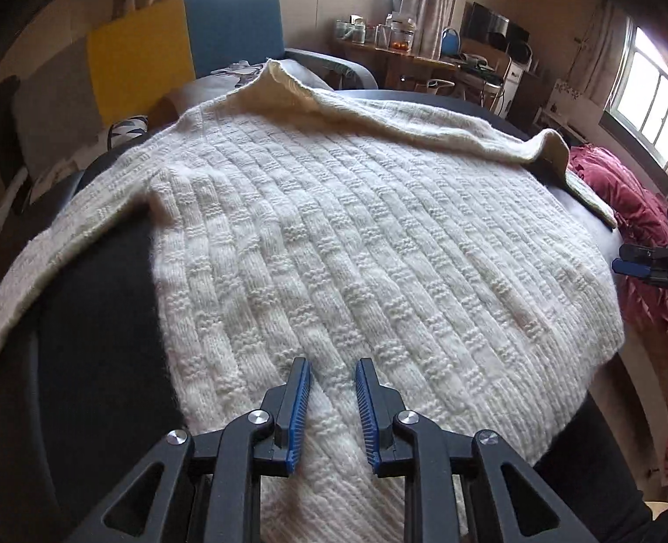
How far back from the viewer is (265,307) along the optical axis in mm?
130

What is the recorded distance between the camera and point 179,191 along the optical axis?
6.89 inches

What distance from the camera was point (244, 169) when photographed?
20.2cm

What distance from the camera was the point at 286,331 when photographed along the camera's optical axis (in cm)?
12.4

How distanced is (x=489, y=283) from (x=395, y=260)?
6.4 cm

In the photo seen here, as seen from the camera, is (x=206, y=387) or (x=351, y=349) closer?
(x=206, y=387)

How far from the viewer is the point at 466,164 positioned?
0.239 m

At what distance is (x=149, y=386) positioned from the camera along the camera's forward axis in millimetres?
103

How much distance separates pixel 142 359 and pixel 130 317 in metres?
0.032

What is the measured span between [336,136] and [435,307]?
0.191 m

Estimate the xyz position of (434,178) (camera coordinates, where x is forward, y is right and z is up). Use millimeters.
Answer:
(209, 85, 81)

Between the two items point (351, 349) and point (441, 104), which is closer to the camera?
point (351, 349)

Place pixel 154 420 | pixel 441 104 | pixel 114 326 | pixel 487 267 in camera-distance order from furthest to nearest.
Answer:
1. pixel 441 104
2. pixel 487 267
3. pixel 114 326
4. pixel 154 420

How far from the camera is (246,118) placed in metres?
0.263

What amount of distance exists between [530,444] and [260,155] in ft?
0.938

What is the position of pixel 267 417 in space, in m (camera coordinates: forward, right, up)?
(0.072, -0.020, -0.044)

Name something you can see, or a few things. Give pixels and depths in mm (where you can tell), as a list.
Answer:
- cream knitted sweater (359, 251): 156 mm
- black padded table (96, 317)
- cluttered desk (416, 54)
- maroon garment (621, 207)

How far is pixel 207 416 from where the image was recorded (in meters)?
0.094
